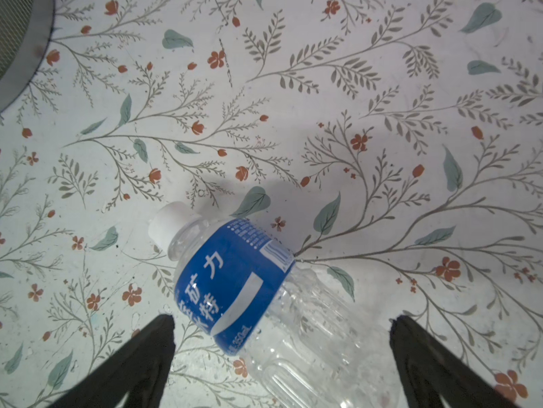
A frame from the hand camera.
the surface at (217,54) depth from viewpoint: 20.7 cm.
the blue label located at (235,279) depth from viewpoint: 12.0 cm.
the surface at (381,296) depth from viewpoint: 16.3 cm.
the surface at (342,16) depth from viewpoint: 19.0 cm.
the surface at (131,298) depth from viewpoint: 19.8 cm.
